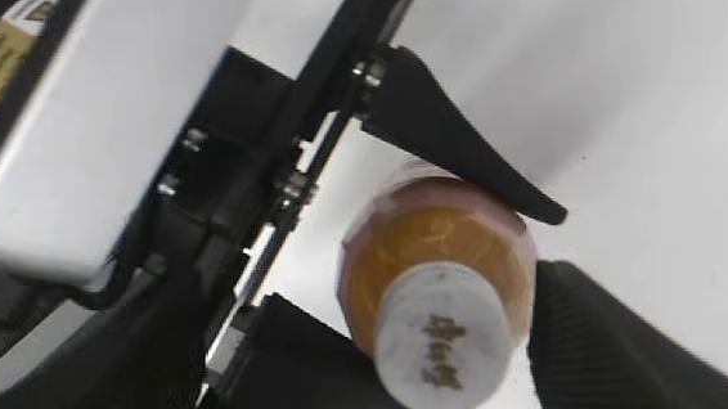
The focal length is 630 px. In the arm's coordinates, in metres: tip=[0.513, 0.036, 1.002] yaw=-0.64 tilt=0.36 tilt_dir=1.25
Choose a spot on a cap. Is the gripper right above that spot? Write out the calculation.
Cap: at (445, 338)
Spot straight below the gripper: (387, 258)
Offset right in the picture ≈ 0.015 m
Offset up in the picture ≈ -0.010 m
Picture right, in the arm's axes = (cos(yaw), sin(yaw)) = (cos(-0.64), sin(-0.64)) = (0.802, -0.597)
Picture up, in the arm's axes = (-sin(yaw), cos(yaw)) = (0.597, 0.802)
Move = offset right * picture right + offset up * picture up = 0.015 * (0.802, -0.597) + (-0.010) * (0.597, 0.802) = (0.006, -0.017) m
New position = tip + move = (0.513, 0.036) + (0.006, -0.017) = (0.519, 0.019) m
Length of the move = sqrt(0.006^2 + (-0.017)^2) = 0.018 m
Lined up (within 0.02 m)? 0.018 < 0.02, so yes
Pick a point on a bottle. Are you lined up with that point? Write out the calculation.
Bottle: at (437, 277)
Spot straight below the gripper: (387, 258)
Offset right in the picture ≈ 0.014 m
Offset up in the picture ≈ 0.002 m
Picture right, in the arm's axes = (cos(yaw), sin(yaw)) = (cos(-0.64), sin(-0.64)) = (0.802, -0.597)
Picture up, in the arm's axes = (-sin(yaw), cos(yaw)) = (0.597, 0.802)
Move = offset right * picture right + offset up * picture up = 0.014 * (0.802, -0.597) + 0.002 * (0.597, 0.802) = (0.012, -0.007) m
New position = tip + move = (0.513, 0.036) + (0.012, -0.007) = (0.525, 0.029) m
Length of the move = sqrt(0.012^2 + (-0.007)^2) = 0.014 m
Lined up (within 0.02 m)? 0.014 < 0.02, so yes
